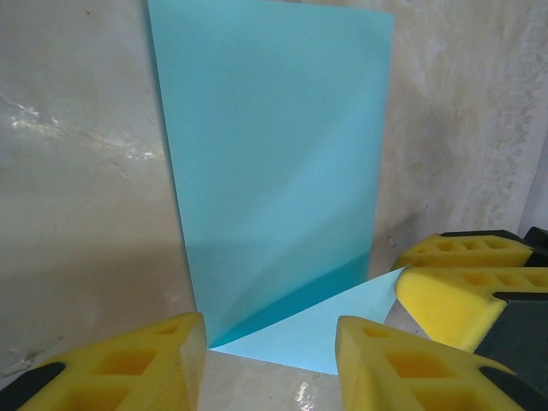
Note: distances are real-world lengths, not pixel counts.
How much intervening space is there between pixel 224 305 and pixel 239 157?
50 millimetres

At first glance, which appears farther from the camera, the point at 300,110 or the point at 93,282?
the point at 300,110

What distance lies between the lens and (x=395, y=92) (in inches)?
6.32

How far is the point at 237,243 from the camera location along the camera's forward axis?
4.38 inches

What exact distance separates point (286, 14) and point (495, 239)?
0.149 m

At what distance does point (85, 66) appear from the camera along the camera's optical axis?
0.069 m

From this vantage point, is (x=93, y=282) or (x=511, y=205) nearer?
(x=93, y=282)

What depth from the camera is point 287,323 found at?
138mm

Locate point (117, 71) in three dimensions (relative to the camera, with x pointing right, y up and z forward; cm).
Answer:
(-3.3, 3.0, 7.4)

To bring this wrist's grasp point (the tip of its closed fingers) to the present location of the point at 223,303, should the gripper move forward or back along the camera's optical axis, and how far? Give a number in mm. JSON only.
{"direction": "forward", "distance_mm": 19}

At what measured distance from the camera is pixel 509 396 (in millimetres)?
56

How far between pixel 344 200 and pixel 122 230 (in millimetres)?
99

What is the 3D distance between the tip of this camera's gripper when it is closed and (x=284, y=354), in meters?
0.057

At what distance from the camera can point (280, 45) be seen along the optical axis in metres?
0.104

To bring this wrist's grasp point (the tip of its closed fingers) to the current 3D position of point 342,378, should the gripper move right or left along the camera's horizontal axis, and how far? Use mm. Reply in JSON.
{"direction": "right", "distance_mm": 19}

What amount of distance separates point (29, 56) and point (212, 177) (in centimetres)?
5.0

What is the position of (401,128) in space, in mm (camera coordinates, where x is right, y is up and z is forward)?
(69, 41, 174)

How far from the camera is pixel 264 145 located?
0.109 meters

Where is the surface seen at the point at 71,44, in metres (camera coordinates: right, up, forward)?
(-0.039, 0.033, 0.066)

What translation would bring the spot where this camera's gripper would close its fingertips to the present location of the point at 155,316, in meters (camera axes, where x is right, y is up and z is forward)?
(-0.033, 0.004, 0.002)

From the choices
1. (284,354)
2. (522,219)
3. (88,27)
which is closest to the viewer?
(88,27)

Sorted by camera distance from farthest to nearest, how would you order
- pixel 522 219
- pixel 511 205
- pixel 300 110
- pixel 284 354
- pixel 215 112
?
pixel 522 219
pixel 511 205
pixel 284 354
pixel 300 110
pixel 215 112

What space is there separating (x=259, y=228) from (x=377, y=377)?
65mm

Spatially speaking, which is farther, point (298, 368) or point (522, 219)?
point (522, 219)

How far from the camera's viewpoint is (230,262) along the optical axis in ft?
0.364

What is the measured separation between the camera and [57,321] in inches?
3.03
